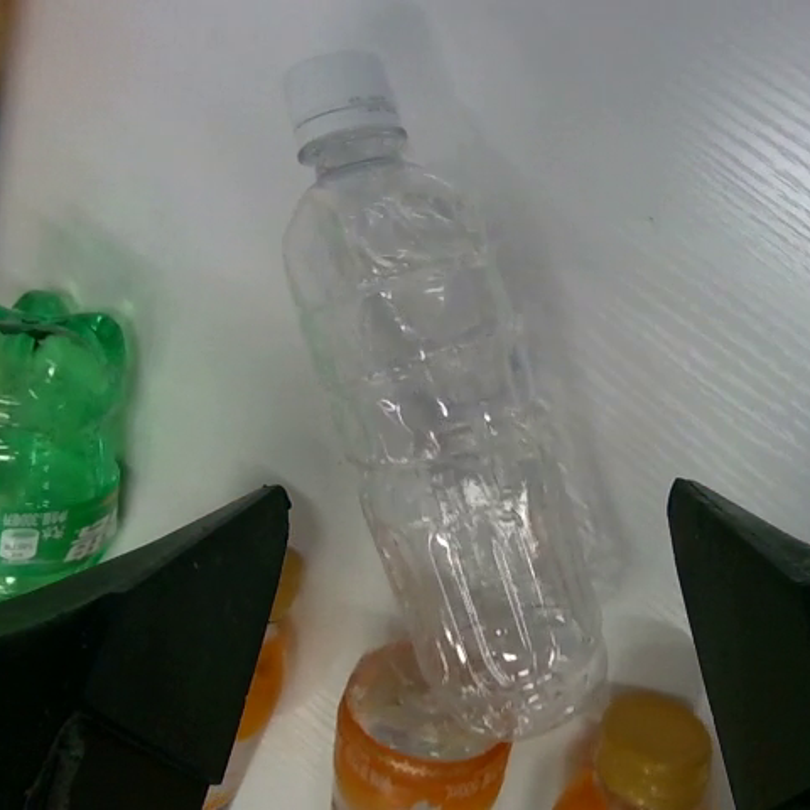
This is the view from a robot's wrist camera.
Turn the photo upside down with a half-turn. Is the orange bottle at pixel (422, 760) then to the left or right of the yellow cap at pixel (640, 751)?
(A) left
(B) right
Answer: B
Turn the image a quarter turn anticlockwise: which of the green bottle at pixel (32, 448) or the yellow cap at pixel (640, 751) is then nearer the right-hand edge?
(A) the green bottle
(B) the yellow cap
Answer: B
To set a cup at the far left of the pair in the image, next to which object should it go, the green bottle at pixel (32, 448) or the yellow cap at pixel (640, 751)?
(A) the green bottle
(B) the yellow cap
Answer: A
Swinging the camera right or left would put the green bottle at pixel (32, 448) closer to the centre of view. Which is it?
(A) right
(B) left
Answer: B
